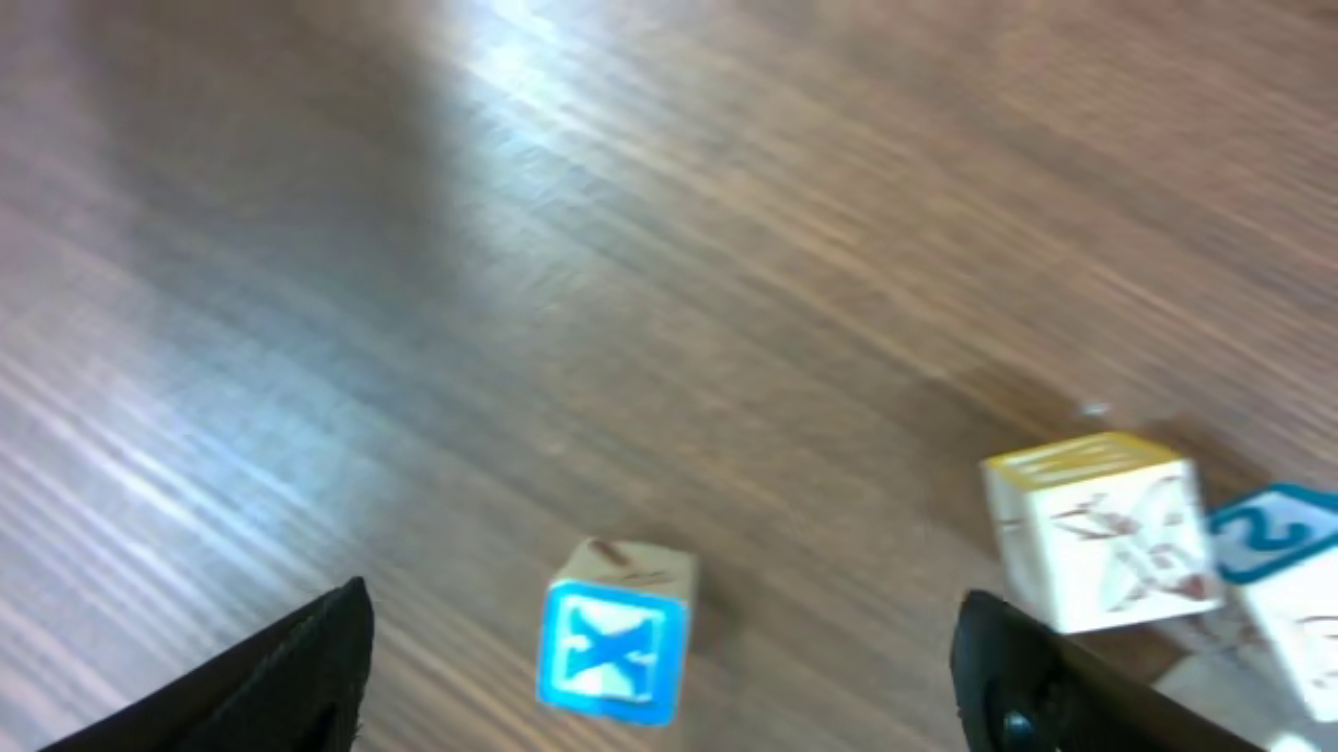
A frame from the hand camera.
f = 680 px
Please report the distance between the lens and the blue-lettered cube located at (1280, 548). Measure in centimetres.
13.1
How far from the camera would you say the cream picture cube located at (1092, 531) is (centimetres)?
12.9
Is the width of the cream picture cube located at (1092, 531) above 2 centimeters?
Yep
